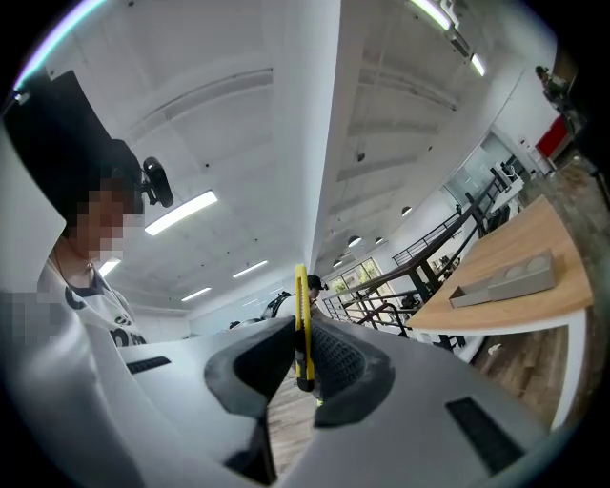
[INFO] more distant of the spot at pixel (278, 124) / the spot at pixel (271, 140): the spot at pixel (271, 140)
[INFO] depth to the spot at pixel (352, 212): 5.73 m
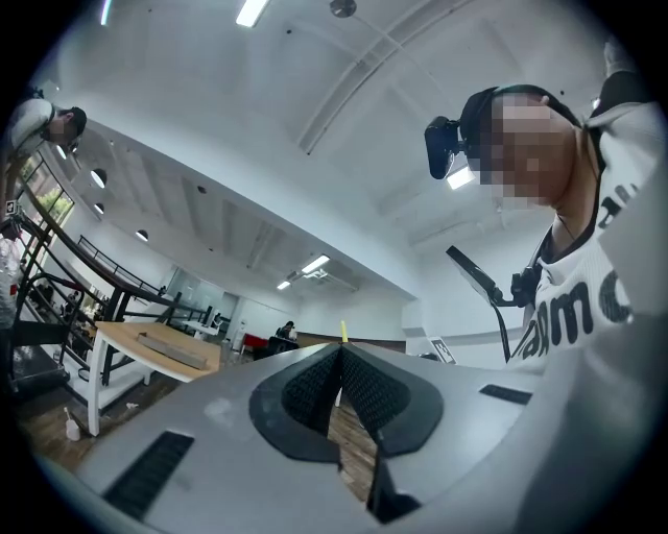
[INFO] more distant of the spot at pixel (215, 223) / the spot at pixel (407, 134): the spot at pixel (215, 223)
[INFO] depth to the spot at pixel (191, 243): 5.27 m
